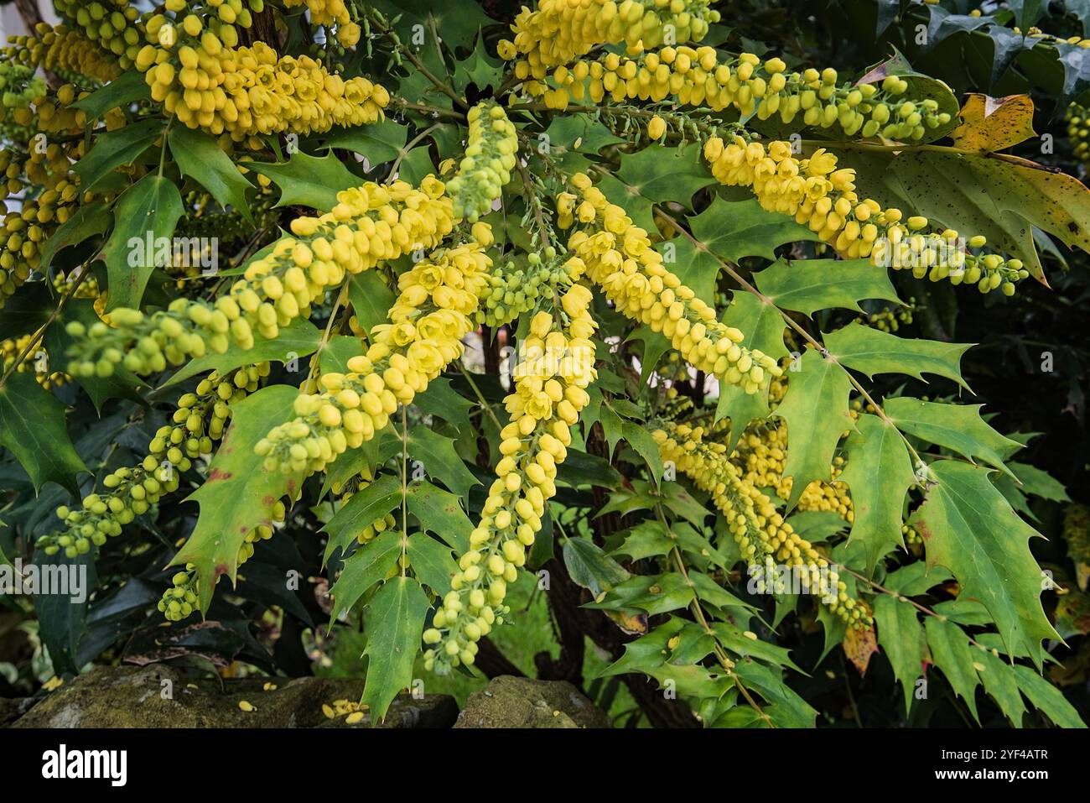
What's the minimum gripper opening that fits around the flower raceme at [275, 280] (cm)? 2.5 centimeters.
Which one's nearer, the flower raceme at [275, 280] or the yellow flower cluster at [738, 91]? The flower raceme.
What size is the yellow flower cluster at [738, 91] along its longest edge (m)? 0.192 meters.
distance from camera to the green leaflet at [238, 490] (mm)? 424 millimeters.
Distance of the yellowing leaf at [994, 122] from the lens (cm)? 52.0 centimeters.
